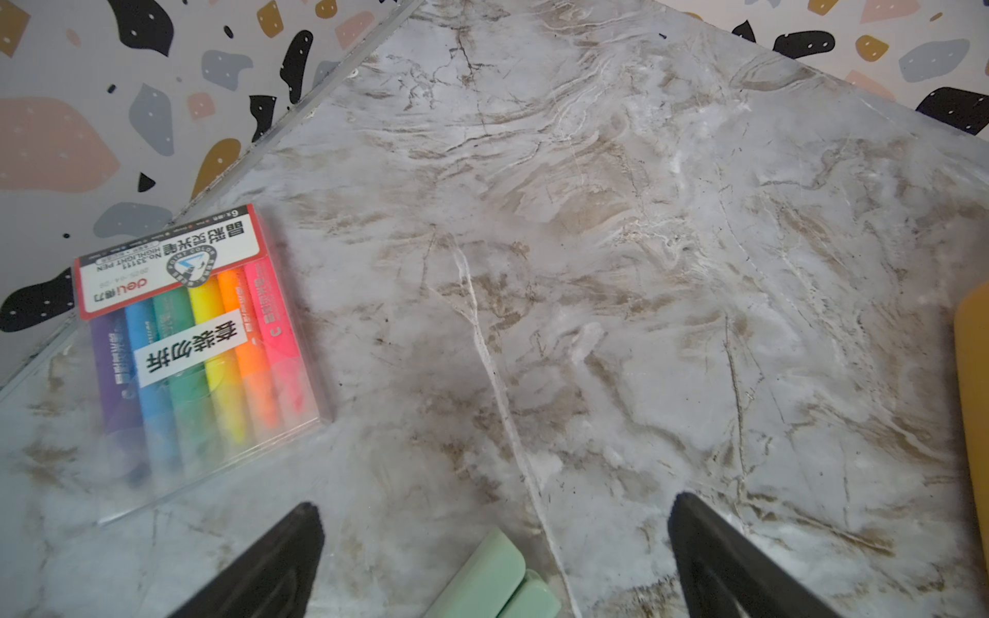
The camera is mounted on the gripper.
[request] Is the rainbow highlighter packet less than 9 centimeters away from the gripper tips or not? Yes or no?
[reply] no
